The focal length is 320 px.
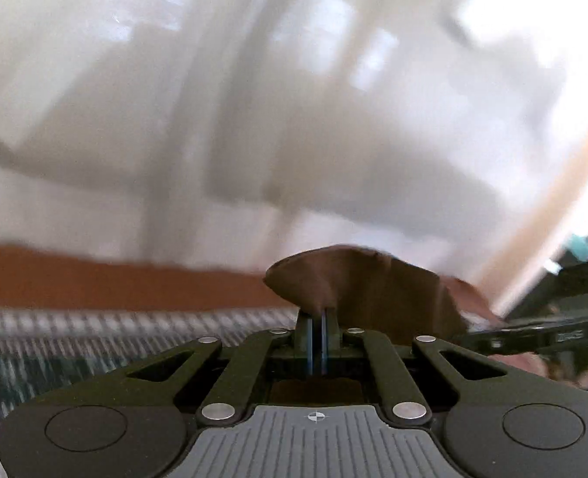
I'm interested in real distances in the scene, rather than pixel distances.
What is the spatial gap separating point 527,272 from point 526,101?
1.845 ft

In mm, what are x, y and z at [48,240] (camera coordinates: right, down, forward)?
(-324, 4, 336)

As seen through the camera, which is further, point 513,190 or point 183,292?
point 513,190

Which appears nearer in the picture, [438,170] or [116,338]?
[116,338]

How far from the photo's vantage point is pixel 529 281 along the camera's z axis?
861 millimetres

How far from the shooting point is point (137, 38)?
0.23 m

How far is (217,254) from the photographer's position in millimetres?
483

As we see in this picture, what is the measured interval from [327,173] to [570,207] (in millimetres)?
762

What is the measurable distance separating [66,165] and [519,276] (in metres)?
1.09

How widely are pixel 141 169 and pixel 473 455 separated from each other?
1.247 ft

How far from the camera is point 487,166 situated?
58.2 cm

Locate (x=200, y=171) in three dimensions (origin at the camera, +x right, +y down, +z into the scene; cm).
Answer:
(-11.4, -8.1, 37.5)

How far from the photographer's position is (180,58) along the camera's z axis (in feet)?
0.88

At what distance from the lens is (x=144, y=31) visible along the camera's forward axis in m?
0.23

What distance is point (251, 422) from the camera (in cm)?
5.6

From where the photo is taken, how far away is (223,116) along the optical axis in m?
0.33

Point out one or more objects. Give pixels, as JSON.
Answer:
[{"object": "soft dark brown cloth garment", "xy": [366, 286]}]
